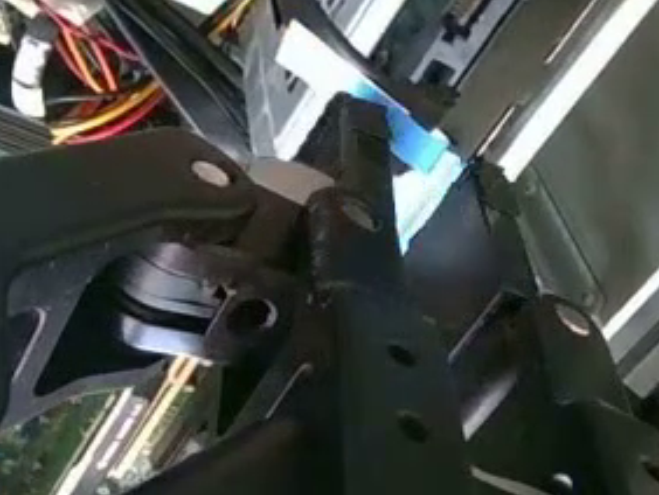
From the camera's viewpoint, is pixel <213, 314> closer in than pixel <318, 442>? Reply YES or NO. NO
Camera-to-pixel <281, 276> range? 113 millimetres
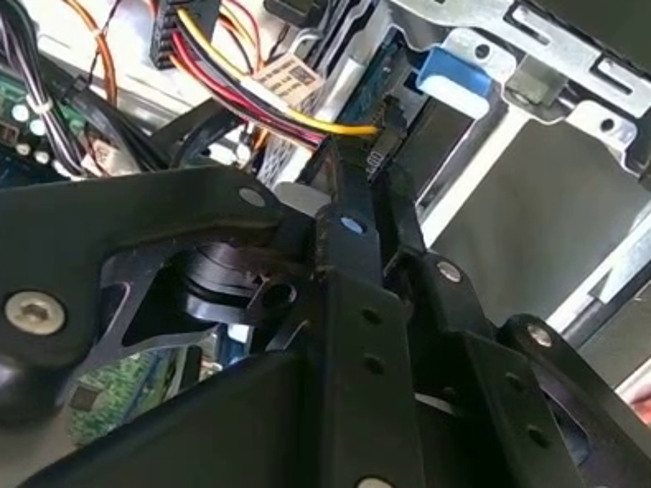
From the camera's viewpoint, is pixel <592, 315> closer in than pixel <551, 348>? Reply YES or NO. NO
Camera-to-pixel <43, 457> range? 67 millimetres
